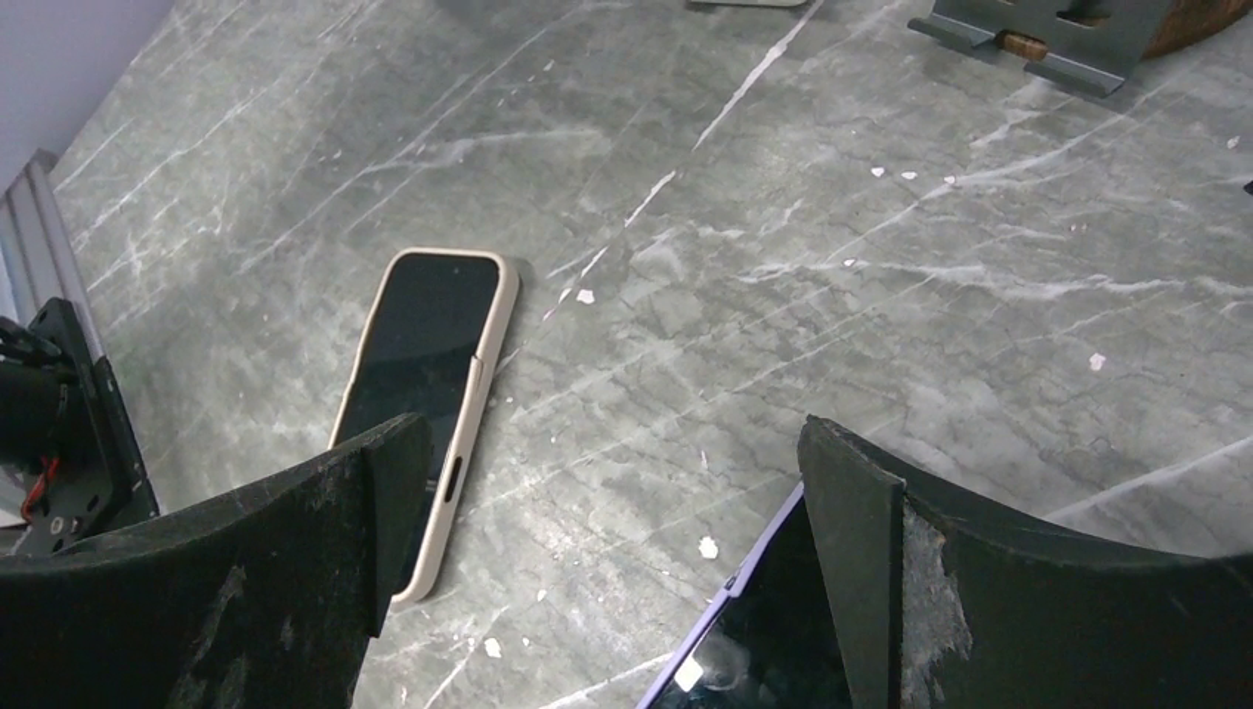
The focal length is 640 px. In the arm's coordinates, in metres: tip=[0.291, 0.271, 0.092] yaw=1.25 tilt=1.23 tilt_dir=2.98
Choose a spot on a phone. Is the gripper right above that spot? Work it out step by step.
Phone: pixel (432, 338)
Where the gripper would land: (725, 477)
Offset right in the picture ≈ -0.127 m
Offset up in the picture ≈ 0.065 m
Picture right, in the arm's axes = (cos(yaw), sin(yaw)) = (cos(1.25), sin(1.25)) = (0.315, 0.949)
Picture up, in the arm's axes = (-sin(yaw), cos(yaw)) = (-0.949, 0.315)
Move = offset right × picture right + offset up × picture up = -0.127 × (0.315, 0.949) + 0.065 × (-0.949, 0.315) = (-0.102, -0.100) m
Target = tip + move = (0.291, 0.271) + (-0.102, -0.100) = (0.189, 0.171) m
Length of the move = √((-0.102)² + (-0.100)²) = 0.143 m
Lined up (within 0.02 m)? 0.143 ≥ 0.02, so no
